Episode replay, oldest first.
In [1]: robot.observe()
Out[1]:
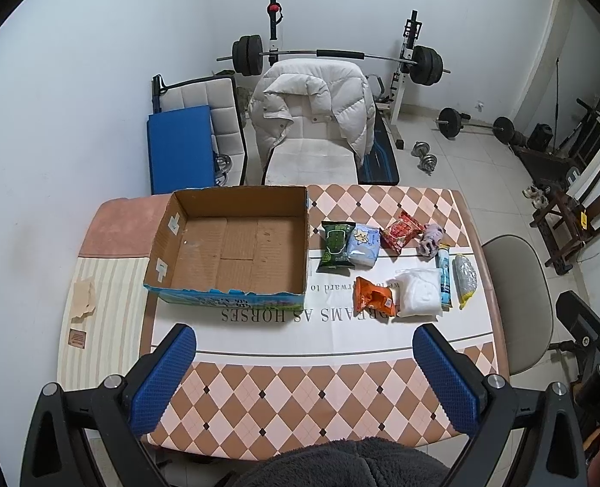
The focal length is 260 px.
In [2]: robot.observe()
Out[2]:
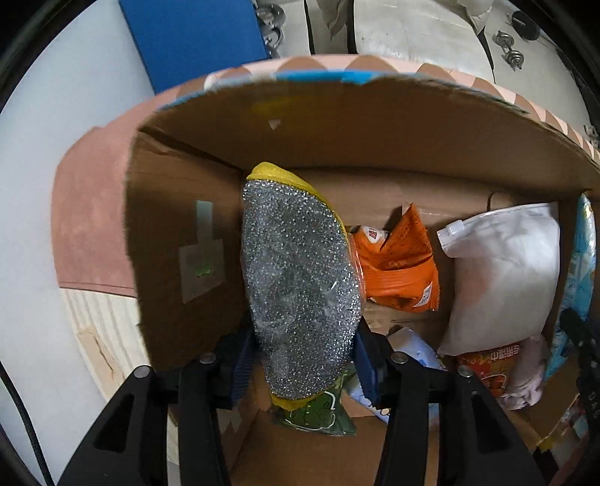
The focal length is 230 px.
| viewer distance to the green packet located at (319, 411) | 13.4 cm |
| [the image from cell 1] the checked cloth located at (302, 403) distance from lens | 44.6 cm |
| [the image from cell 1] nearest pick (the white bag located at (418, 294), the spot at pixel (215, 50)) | The white bag located at (418, 294) |
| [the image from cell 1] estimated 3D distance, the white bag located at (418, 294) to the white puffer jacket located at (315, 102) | 98.0 cm |
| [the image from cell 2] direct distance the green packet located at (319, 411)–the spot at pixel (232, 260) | 12.5 cm |
